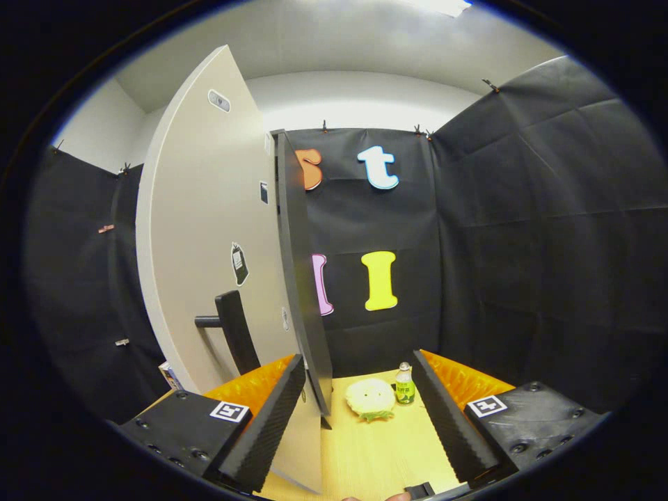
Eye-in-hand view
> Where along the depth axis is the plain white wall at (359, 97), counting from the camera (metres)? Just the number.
1.115
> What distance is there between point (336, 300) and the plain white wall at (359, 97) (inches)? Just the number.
53.6
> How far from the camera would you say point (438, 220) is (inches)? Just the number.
42.3
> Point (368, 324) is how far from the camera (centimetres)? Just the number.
99.9
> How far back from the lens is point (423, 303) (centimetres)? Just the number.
103.2
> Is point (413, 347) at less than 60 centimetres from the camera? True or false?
False.
